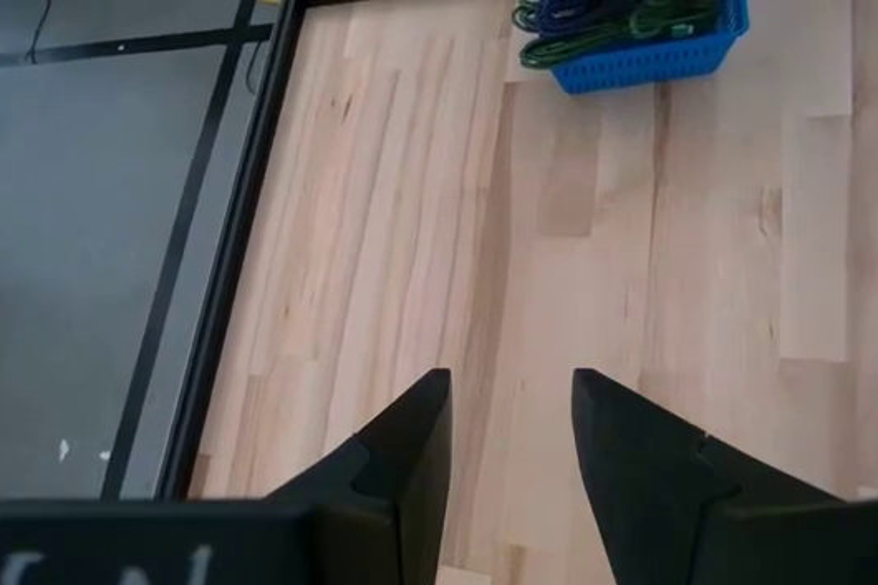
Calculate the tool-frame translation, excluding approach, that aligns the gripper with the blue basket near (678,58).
right by 153 mm / up by 92 mm
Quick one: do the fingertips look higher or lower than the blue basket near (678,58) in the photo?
lower
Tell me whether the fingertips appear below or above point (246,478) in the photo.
above
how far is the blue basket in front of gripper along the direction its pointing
357 mm
